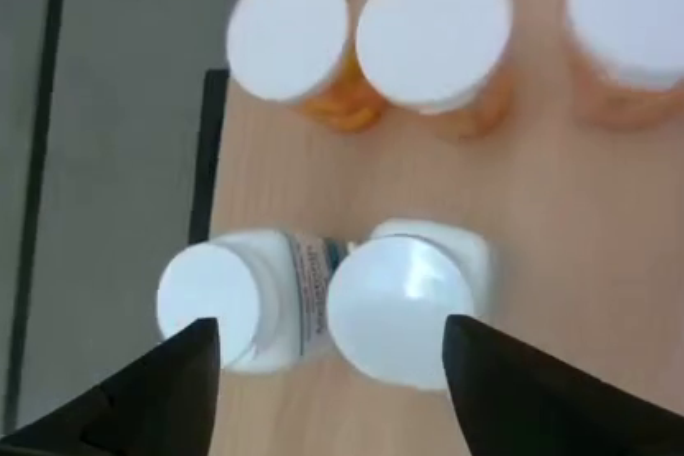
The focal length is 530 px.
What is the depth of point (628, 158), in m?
0.187
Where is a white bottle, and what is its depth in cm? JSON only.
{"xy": [249, 279], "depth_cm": 16.3}
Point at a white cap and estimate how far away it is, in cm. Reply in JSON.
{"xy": [434, 22], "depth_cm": 15.5}
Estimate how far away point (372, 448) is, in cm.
22.4
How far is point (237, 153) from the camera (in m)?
0.259
